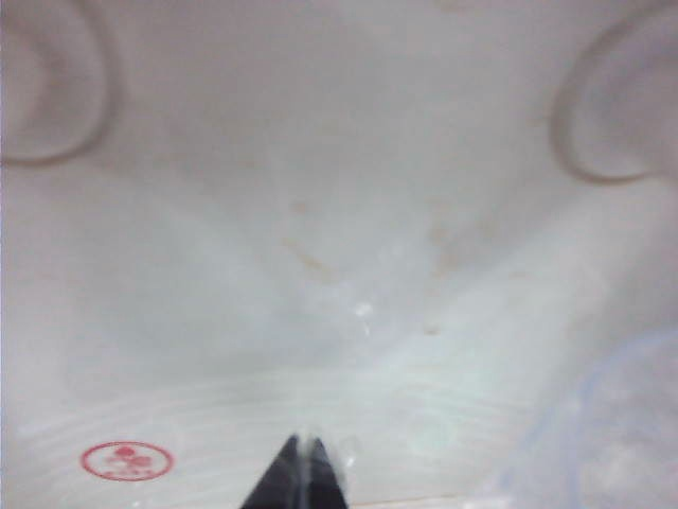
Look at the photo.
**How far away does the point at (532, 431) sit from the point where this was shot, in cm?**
It's roughly 15.6cm from the lens.

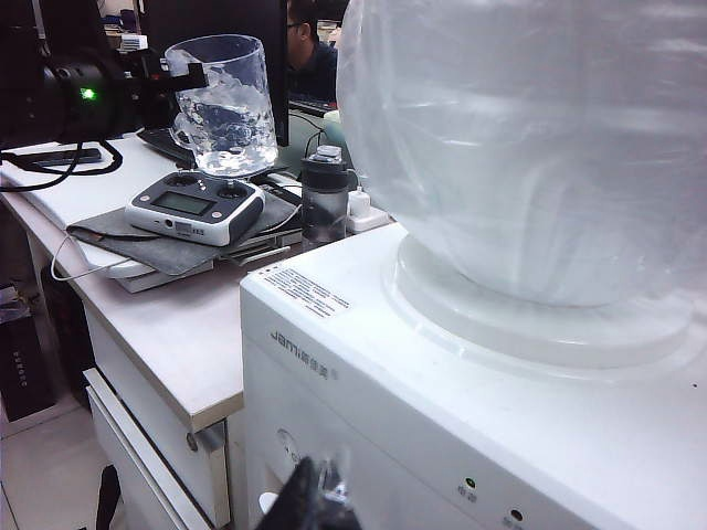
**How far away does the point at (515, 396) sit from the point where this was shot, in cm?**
It's roughly 25.7cm from the lens.

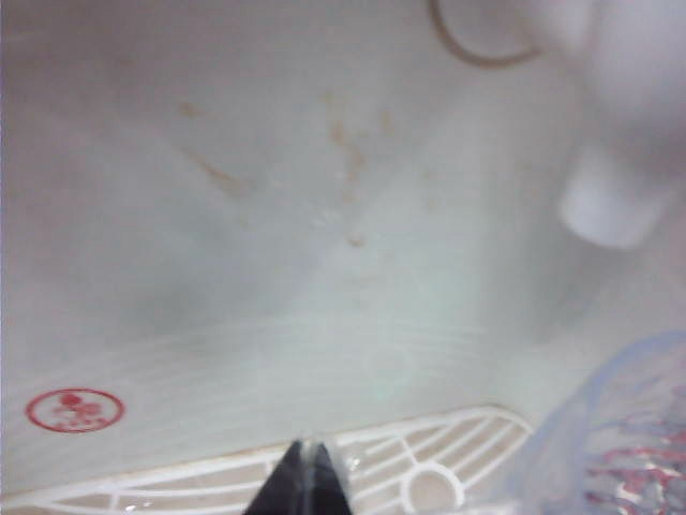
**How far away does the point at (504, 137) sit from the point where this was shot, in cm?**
It's roughly 10.8cm from the lens.

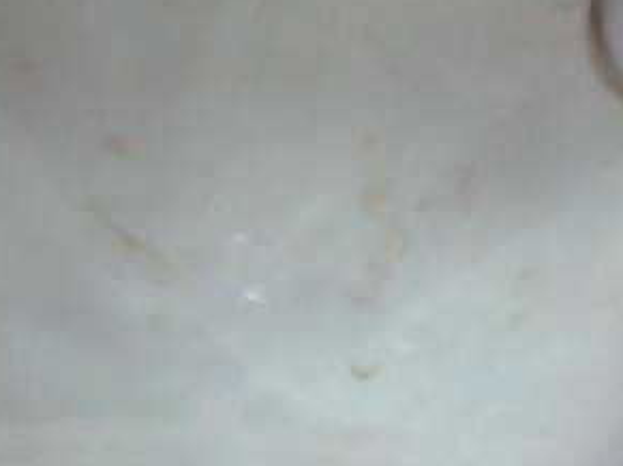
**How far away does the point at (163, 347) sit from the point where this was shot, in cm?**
It's roughly 11.3cm from the lens.

